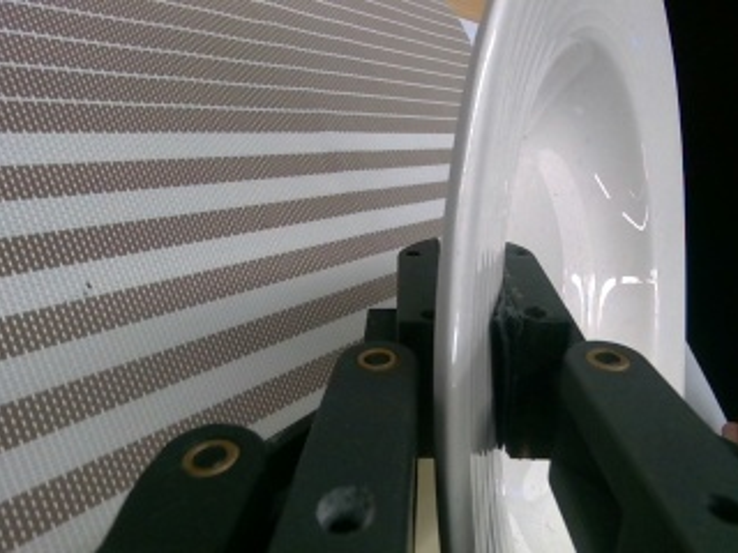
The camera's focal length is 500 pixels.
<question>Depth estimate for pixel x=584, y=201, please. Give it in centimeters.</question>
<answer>Around 18.1 cm</answer>
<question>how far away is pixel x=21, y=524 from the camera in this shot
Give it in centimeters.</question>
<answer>Around 13.0 cm</answer>
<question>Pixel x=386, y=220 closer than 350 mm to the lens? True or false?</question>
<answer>True</answer>
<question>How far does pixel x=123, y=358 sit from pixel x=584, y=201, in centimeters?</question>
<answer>Around 16.6 cm</answer>
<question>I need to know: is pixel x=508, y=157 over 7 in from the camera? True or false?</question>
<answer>False</answer>
